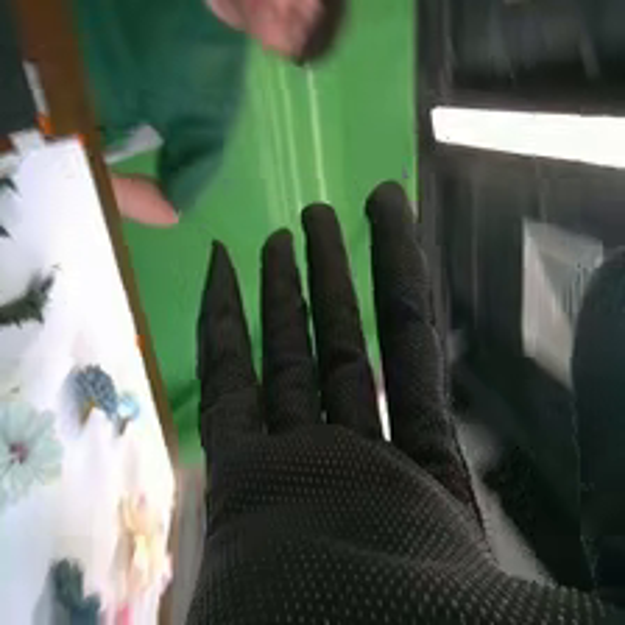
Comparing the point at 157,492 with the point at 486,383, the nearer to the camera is the point at 157,492.
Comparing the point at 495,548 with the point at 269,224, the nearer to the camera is the point at 269,224.
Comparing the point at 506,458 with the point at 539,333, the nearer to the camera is the point at 539,333.
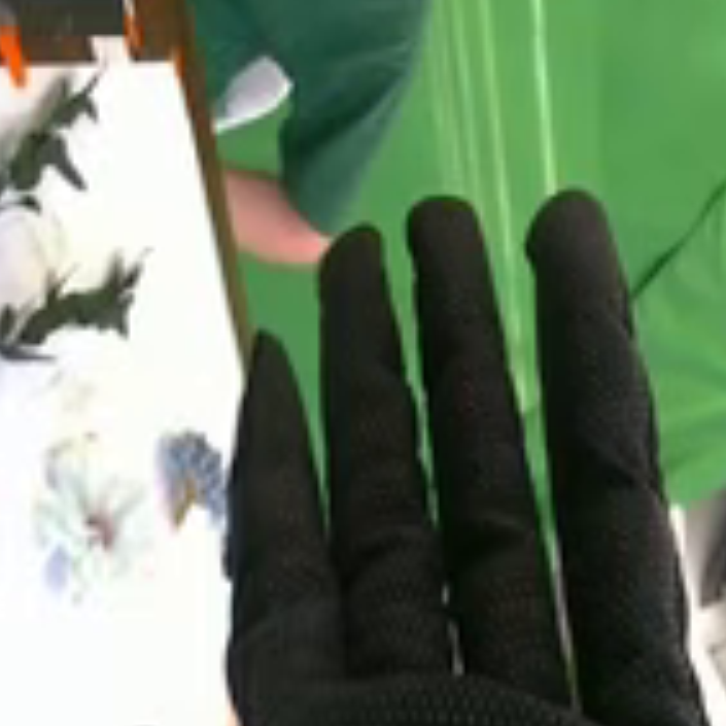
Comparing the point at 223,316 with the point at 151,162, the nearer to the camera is the point at 151,162.
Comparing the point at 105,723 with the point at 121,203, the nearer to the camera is the point at 105,723.
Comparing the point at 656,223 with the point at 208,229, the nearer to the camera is the point at 208,229.
